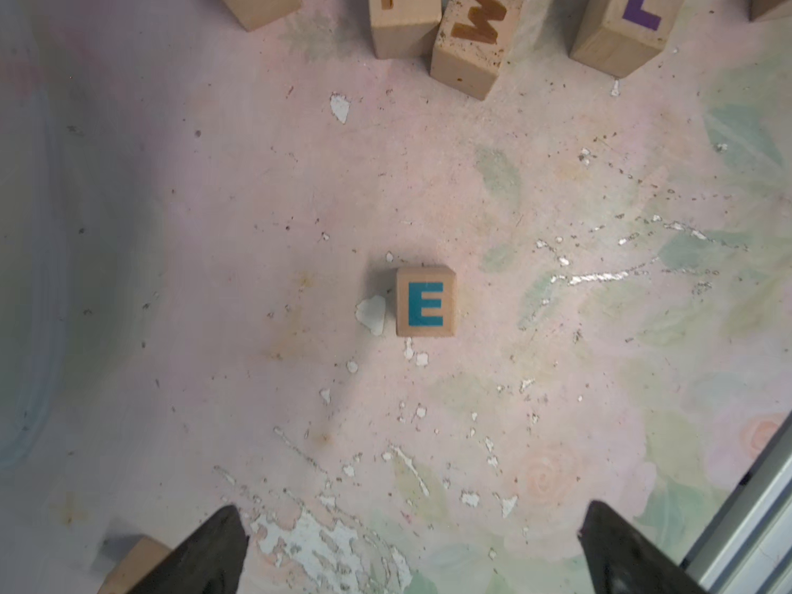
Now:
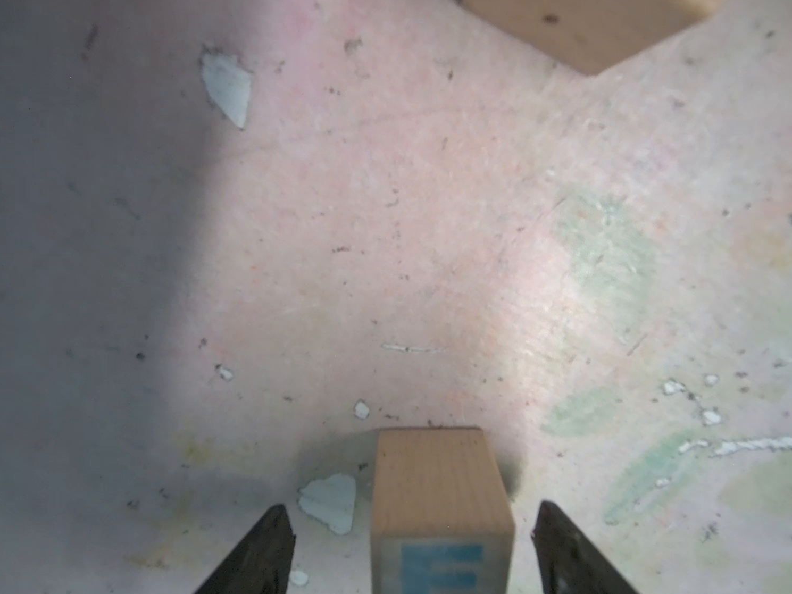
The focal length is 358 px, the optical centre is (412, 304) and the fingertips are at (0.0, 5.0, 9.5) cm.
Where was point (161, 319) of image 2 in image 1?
[300, 209]
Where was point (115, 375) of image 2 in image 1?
[274, 238]
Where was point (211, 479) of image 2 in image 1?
[312, 299]
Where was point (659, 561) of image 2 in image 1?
[553, 357]
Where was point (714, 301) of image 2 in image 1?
[552, 197]
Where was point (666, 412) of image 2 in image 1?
[540, 258]
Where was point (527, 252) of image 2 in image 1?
[464, 175]
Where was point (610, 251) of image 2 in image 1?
[500, 174]
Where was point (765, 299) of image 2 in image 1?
[576, 196]
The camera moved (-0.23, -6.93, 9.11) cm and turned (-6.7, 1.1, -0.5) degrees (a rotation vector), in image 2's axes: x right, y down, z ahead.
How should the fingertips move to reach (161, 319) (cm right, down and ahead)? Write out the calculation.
In image 1: (300, 209)
Lens distortion: small, but non-square pixels can throw off triangulation
Depth by eye ~ 8.2 cm
Right of the camera = (x - centre x) * depth / focal length = (161 - 412) * 8.2 / 358 = -5.7 cm
Down from the camera = (y - centre y) * depth / focal length = (319 - 304) * 8.2 / 358 = 0.3 cm
From the fingertips = (right, down, depth) - fingertips = (-5.7, 0.3, 8.2) - (0.0, 5.0, 9.5) = (-5.7, -4.7, -1.3) cm
Is that point where the fingertips would close? no
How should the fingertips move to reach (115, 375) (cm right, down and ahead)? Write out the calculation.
In image 1: (274, 238)
Lens distortion: small
Without the rotation = (274, 238) rotated by (6.7, -1.1, 0.5) degrees = (263, 192)
Parallax in y = 192 - 375 = -183 px
Pixels from centre = 192 - 304 = -112 px
Depth = (focal length * move down - pixels from centre * move ahead) / parallax = (358 * (-6.93) - (-112) * 9.11) / (-183) = (-2480.94 - (-1020.32)) / (-183) = -1460.62 / (-183) = 8.0 cm
Right of the camera = (x - centre x) * depth / focal length = (115 - 412) * 8.0 / 358 = -6.6 cm
Down from the camera = (y - centre y) * depth / focal length = (375 - 304) * 8.0 / 358 = 1.6 cm
From the fingertips = (right, down, depth) - fingertips = (-6.6, 1.6, 8.0) - (0.0, 5.0, 9.5) = (-6.6, -3.4, -1.5) cm
Is that point where the fingertips would close? no
